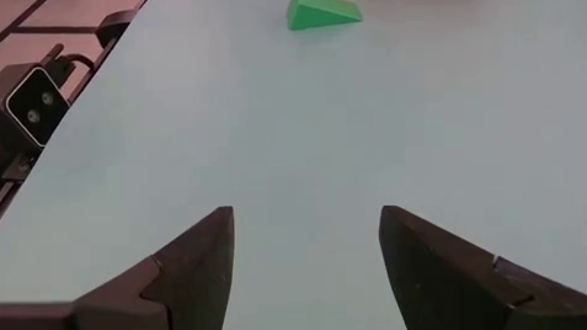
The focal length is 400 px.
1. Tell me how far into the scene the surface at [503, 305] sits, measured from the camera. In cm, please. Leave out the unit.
6.1
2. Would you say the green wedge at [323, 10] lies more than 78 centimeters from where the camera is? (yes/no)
No
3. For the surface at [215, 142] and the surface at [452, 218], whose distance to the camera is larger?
surface at [215, 142]
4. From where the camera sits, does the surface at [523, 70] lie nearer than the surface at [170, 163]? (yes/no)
No
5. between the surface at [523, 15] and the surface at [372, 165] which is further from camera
surface at [523, 15]
